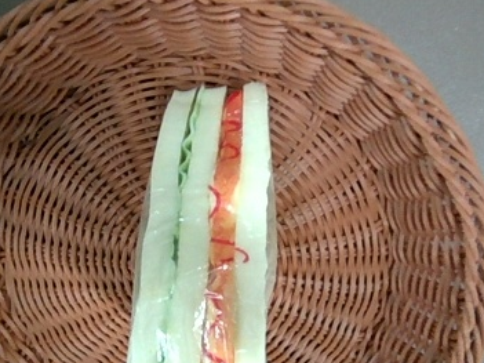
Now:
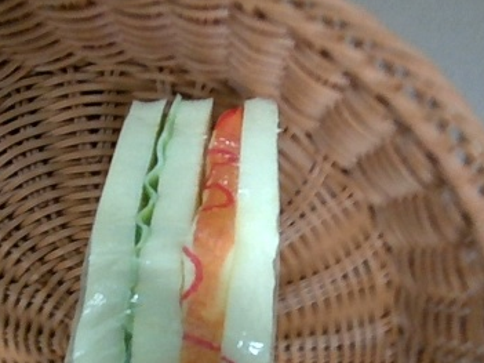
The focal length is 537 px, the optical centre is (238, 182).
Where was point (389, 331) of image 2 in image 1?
[382, 232]
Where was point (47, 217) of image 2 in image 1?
[125, 174]
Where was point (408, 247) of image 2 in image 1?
[387, 167]
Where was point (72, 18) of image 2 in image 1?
[131, 30]
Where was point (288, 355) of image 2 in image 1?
[309, 255]
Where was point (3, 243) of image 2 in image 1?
[95, 197]
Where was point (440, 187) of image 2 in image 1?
[399, 118]
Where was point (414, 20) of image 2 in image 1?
out of view
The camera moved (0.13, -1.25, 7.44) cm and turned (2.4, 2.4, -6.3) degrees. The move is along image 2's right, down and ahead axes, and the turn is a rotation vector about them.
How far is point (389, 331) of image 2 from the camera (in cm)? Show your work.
Same point in image 1: (382, 232)
Lens distortion: small
With the camera's turn undone = (382, 232) rotated by (-2.4, -2.4, 6.3) degrees = (351, 268)
Parallax in y = 268 - 331 = -63 px
Pixels from centre = 268 - 182 = 86 px
Depth = (focal length × move down - pixels from centre × move ahead) / parallax = (537 × (-1.25) - 86 × 7.44) / (-63) = (-671.25 - 639.84) / (-63) = -1311.09 / (-63) = 20.8 cm
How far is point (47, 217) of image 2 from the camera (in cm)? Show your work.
Same point in image 1: (125, 174)
Lens distortion: small
With the camera's turn undone = (125, 174) rotated by (-2.4, -2.4, 6.3) degrees = (102, 183)
Parallax in x = 102 - 47 = 55 px
Pixels from centre = 102 - 238 = -136 px
Depth = (focal length × move right - pixels from centre × move ahead) / parallax = (537 × 0.13 - (-136) × 7.44) / 55 = (69.81 - (-1011.84)) / 55 = 1081.65 / 55 = 19.7 cm
